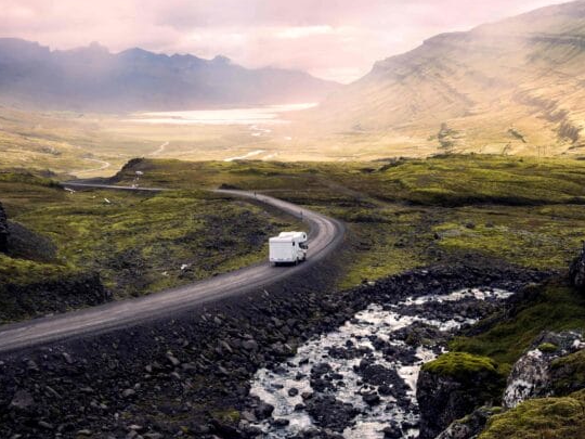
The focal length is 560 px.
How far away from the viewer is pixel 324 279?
6943 cm

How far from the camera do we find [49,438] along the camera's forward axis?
32.4 m

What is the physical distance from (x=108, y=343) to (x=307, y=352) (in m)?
18.2

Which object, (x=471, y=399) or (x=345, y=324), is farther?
(x=345, y=324)

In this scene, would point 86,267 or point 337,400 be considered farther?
point 86,267

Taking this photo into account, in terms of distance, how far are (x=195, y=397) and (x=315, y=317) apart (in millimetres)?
21976

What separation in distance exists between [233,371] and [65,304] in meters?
16.8

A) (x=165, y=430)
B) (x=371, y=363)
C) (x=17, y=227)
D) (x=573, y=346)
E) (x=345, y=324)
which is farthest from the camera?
(x=17, y=227)

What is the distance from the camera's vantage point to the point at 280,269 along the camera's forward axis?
6882 cm

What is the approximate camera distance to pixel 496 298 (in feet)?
223

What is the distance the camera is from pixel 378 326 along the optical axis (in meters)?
58.8

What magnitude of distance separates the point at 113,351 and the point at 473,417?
89.0 ft

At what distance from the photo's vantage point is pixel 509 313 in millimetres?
43329

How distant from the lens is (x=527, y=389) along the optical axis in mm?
24921

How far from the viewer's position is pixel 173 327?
153ft

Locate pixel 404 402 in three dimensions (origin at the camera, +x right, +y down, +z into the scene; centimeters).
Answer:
(808, 1324, 4053)

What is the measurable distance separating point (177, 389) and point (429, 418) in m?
18.0

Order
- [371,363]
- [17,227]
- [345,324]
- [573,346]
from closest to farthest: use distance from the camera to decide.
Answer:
[573,346], [371,363], [345,324], [17,227]

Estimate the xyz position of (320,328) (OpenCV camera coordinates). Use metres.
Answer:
(2.80, 11.23, 57.28)

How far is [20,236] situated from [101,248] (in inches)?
433

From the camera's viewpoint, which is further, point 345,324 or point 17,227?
point 17,227

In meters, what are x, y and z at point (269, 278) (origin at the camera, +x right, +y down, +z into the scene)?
(-2.73, 6.75, 64.18)

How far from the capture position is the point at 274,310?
5690cm
